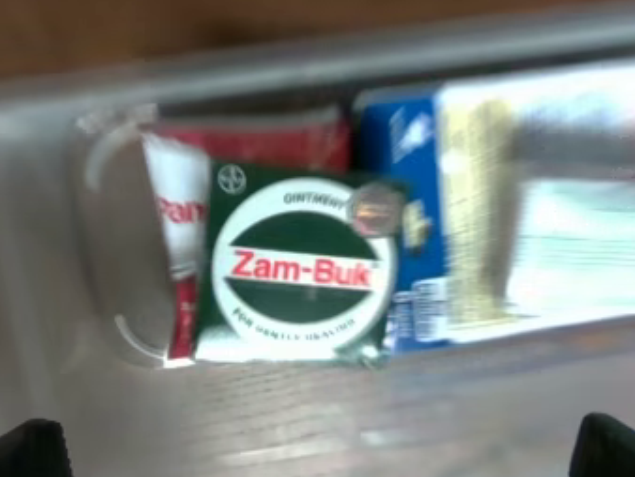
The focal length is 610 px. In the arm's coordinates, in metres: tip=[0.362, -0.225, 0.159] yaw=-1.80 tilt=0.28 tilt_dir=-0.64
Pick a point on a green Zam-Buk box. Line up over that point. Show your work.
Green Zam-Buk box: at (303, 230)
Where the gripper would land: (267, 281)
Error right in the picture: about 0.012 m
Error up in the picture: about 0.016 m
Picture right, in the arm's axes = (cos(yaw), sin(yaw)) = (cos(-1.80), sin(-1.80)) = (-0.227, -0.974)
Picture up, in the arm's axes = (-sin(yaw), cos(yaw)) = (0.974, -0.227)
Move = error right * picture right + error up * picture up = 0.012 * (-0.227, -0.974) + 0.016 * (0.974, -0.227) = (0.013, -0.015) m
New position = tip + move = (0.362, -0.225) + (0.013, -0.015) = (0.375, -0.240) m
Length of the move = sqrt(0.013^2 + (-0.015)^2) = 0.01985 m
Lined up already (within 0.02 m)? 0.01985 < 0.02, so yes
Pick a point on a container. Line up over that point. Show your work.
Container: at (245, 462)
Where the gripper would land: (267, 281)
Error right in the picture: about -0.007 m
Error up in the picture: about -0.107 m
Picture right, in the arm's axes = (cos(yaw), sin(yaw)) = (cos(-1.80), sin(-1.80)) = (-0.227, -0.974)
Picture up, in the arm's axes = (-sin(yaw), cos(yaw)) = (0.974, -0.227)
Move = error right * picture right + error up * picture up = -0.007 * (-0.227, -0.974) + (-0.107) * (0.974, -0.227) = (-0.103, 0.031) m
New position = tip + move = (0.362, -0.225) + (-0.103, 0.031) = (0.259, -0.194) m
Length of the move = sqrt((-0.103)^2 + 0.031^2) = 0.108 m
Lined up already (within 0.02 m)? 0.108 >= 0.02, so no
